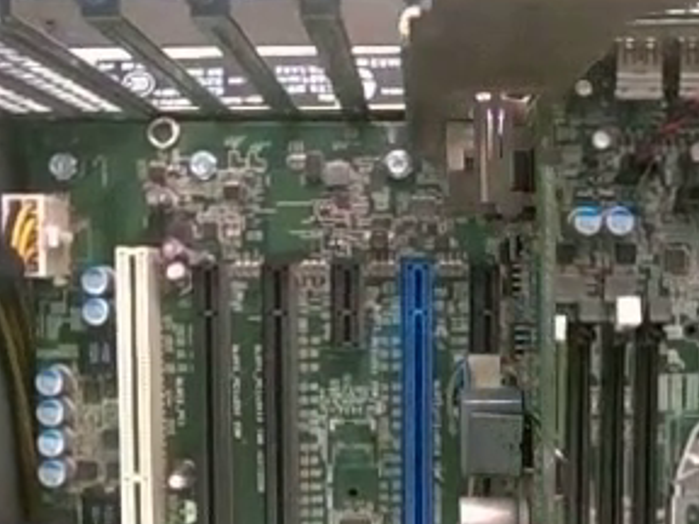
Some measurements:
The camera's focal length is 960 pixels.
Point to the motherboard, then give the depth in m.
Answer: [338, 236], 0.290 m
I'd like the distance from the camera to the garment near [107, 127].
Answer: garment not visible
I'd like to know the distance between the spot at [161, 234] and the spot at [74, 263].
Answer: 0.028 m
